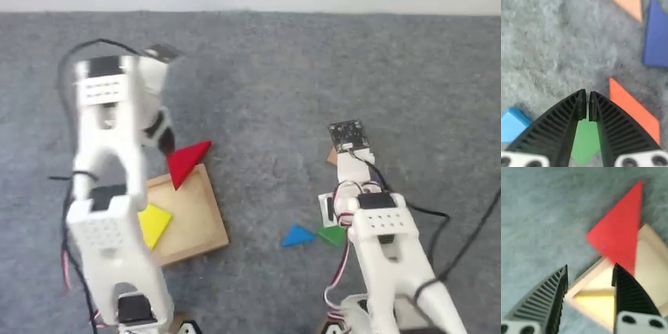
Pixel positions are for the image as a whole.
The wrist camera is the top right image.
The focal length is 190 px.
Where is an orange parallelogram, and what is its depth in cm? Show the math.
Location: (634, 110)
Opposite edges: (609, 86), (660, 133)
Span in pixels = sqrt((660 - 609)^2 + (133 - 86)^2) = 69 px
Physical span: about 5.1 cm
Depth = focal length * physical span / span in pixels = 190 * 5.1 / 69 = 14.0 cm
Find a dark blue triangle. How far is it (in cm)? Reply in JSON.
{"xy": [666, 42], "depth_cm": 13.5}
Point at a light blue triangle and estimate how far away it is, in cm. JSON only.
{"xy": [503, 127], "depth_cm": 13.5}
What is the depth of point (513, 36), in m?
0.141
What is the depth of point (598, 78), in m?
0.144
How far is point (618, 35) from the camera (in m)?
0.143
